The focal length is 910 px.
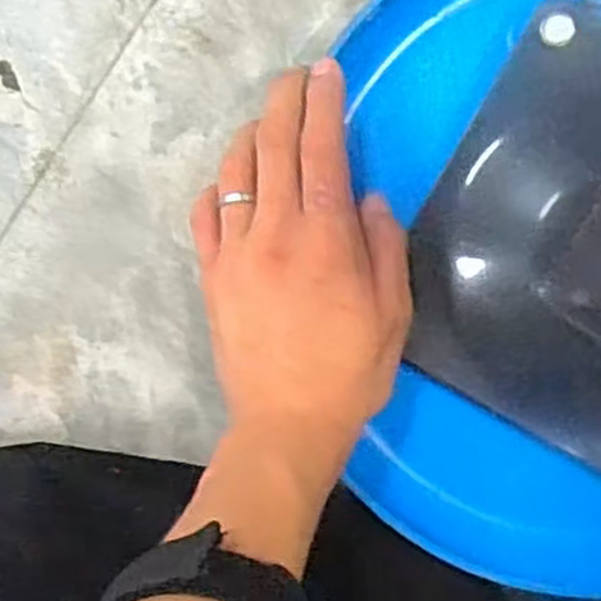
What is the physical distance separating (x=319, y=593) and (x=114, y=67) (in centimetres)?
25.1

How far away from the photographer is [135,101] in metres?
0.423

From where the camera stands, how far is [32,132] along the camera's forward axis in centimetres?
42.5

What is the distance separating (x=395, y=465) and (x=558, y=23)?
0.201 m

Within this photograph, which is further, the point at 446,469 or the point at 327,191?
the point at 446,469

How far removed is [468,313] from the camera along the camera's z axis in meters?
0.398

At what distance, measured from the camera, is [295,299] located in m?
0.361

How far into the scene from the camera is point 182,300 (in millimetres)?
427

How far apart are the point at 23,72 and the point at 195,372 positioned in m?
0.157

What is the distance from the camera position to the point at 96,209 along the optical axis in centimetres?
42.6

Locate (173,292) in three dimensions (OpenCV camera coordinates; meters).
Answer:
(-0.059, -0.003, 0.426)

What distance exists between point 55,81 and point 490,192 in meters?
0.202

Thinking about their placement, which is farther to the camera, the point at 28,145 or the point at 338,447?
the point at 28,145

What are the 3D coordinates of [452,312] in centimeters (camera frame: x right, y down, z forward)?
(6.6, 0.6, 39.8)

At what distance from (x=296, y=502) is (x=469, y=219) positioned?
0.155 m

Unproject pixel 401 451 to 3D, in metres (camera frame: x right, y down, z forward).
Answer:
(0.047, 0.071, 0.419)

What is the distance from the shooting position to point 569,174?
400 mm

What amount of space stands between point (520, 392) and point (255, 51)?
0.194 metres

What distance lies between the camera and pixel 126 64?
1.386 feet

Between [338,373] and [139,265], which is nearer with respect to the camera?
[338,373]

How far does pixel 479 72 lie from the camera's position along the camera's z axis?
1.359ft
